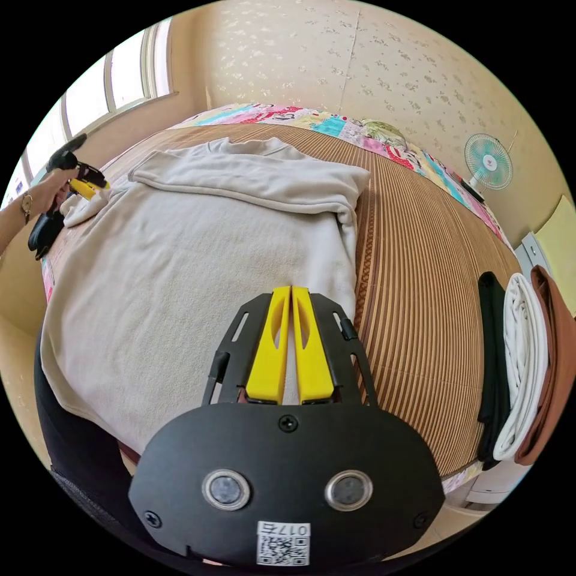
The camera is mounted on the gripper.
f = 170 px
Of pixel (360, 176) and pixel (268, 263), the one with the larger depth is pixel (360, 176).
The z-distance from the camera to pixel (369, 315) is 16.9 cm.
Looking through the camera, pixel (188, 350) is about 13.0 cm away.
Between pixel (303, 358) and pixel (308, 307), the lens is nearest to pixel (303, 358).
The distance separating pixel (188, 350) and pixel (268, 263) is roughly 11.7 cm.
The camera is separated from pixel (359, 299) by 17.7 cm.
